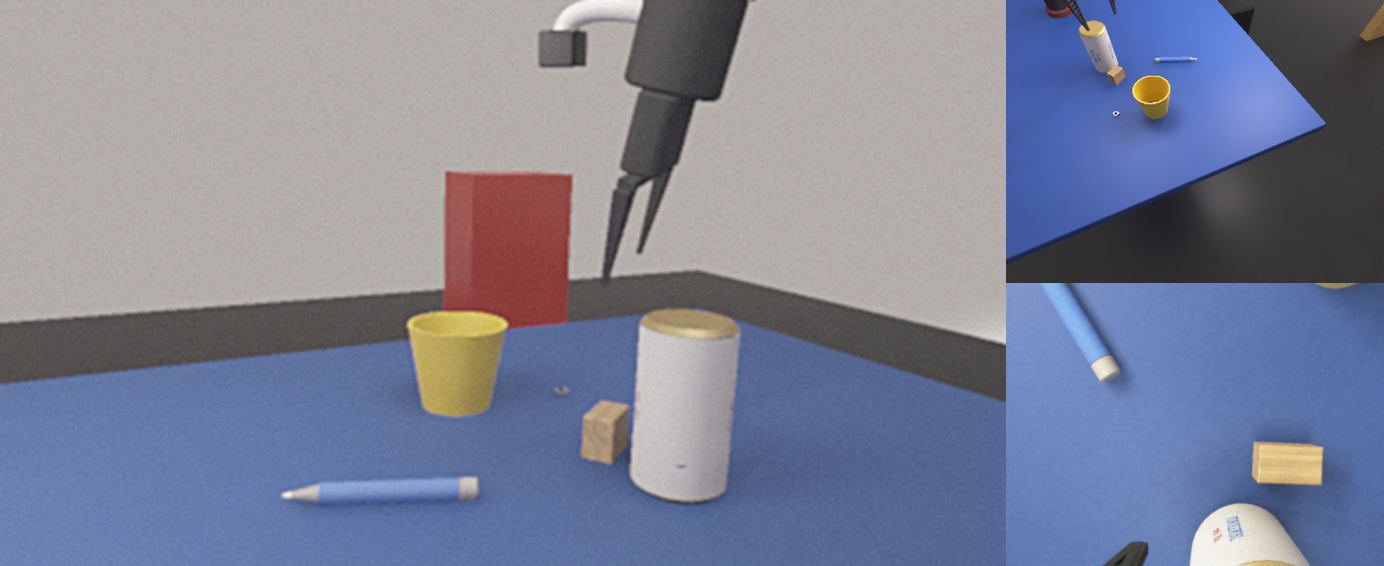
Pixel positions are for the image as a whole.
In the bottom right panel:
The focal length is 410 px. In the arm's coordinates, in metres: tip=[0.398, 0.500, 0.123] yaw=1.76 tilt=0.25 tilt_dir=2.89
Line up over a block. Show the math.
Block: at (1287, 463)
Spot straight below the gripper: (1241, 478)
Offset right in the picture ~ 0.026 m
Offset up in the picture ~ 0.013 m
Picture right, in the arm's axes = (cos(yaw), sin(yaw)) = (cos(1.76), sin(1.76)) = (-0.188, 0.982)
Picture up, in the arm's axes = (-sin(yaw), cos(yaw)) = (-0.982, -0.188)
Move = offset right * picture right + offset up * picture up = 0.026 * (-0.188, 0.982) + 0.013 * (-0.982, -0.188) = (-0.018, 0.023) m
Target = tip + move = (0.398, 0.500) + (-0.018, 0.023) = (0.380, 0.523) m
Length of the move = sqrt((-0.018)**2 + 0.023**2) = 0.029 m
Lined up before the move (within 0.02 m)? 0.029 >= 0.02, so no
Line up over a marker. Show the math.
Marker: at (1076, 319)
Spot straight below the gripper: (1241, 478)
Offset right in the picture ~ -0.105 m
Offset up in the picture ~ 0.104 m
Picture right, in the arm's axes = (cos(yaw), sin(yaw)) = (cos(1.76), sin(1.76)) = (-0.188, 0.982)
Picture up, in the arm's axes = (-sin(yaw), cos(yaw)) = (-0.982, -0.188)
Move = offset right * picture right + offset up * picture up = -0.105 * (-0.188, 0.982) + 0.104 * (-0.982, -0.188) = (-0.082, -0.123) m
Target = tip + move = (0.398, 0.500) + (-0.082, -0.123) = (0.316, 0.377) m
Length of the move = sqrt((-0.082)**2 + (-0.123)**2) = 0.148 m
Lined up before the move (within 0.02 m)? 0.148 >= 0.02, so no
